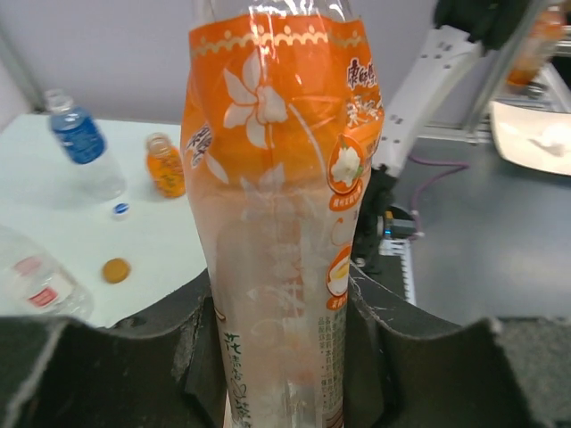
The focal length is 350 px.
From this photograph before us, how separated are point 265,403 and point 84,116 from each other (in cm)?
57.3

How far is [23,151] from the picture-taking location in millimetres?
727

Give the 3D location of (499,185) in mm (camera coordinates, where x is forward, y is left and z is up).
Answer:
(671, -409, 60)

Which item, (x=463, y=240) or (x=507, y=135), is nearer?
(x=463, y=240)

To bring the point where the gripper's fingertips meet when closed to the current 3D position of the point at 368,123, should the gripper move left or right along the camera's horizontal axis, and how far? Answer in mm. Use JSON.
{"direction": "right", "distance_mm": 21}

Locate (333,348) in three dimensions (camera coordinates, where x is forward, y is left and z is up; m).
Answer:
(0.098, -0.013, -0.037)

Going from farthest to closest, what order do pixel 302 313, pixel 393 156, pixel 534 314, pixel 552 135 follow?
1. pixel 552 135
2. pixel 534 314
3. pixel 393 156
4. pixel 302 313

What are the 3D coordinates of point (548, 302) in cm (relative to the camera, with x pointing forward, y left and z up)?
(52.3, -39.4, -13.0)

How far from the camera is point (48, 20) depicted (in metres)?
0.701

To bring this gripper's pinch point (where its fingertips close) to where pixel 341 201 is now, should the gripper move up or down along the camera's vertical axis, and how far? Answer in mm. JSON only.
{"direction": "up", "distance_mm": 21}

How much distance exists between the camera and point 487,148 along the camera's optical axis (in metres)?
0.741

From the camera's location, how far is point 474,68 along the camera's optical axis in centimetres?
67.2

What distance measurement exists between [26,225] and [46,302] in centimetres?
25.5

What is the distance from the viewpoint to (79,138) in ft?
1.758

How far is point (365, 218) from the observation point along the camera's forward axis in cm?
54.2

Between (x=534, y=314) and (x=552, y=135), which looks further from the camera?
(x=552, y=135)

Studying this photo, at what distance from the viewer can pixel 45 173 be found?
687 mm

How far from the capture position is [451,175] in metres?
0.689

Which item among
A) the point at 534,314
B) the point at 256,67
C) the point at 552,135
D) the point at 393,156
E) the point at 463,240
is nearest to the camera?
the point at 256,67

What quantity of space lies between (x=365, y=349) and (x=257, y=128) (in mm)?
56

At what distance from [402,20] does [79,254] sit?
0.695m

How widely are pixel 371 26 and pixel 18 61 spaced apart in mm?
767

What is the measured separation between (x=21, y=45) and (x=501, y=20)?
907 millimetres

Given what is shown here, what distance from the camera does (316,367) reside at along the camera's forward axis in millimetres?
98

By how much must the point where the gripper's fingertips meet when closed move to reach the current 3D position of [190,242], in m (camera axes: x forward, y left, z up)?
(0.437, 0.163, -0.025)

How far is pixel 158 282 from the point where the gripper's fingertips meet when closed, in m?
0.446

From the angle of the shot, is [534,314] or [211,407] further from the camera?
[534,314]
